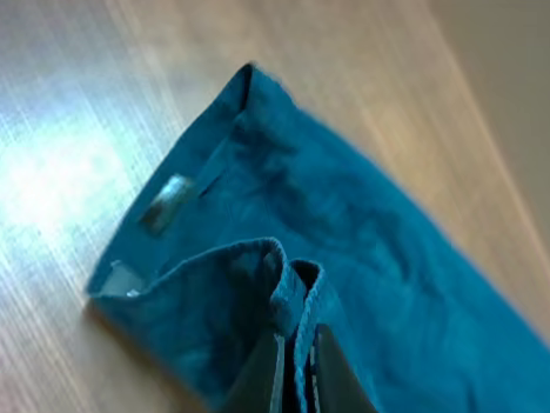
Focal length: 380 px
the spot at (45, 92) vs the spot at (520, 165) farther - The spot at (520, 165)
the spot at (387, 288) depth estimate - 29cm
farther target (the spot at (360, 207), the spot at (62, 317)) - The spot at (360, 207)
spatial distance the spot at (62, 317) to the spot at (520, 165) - 47cm
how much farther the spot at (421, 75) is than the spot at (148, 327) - 20cm
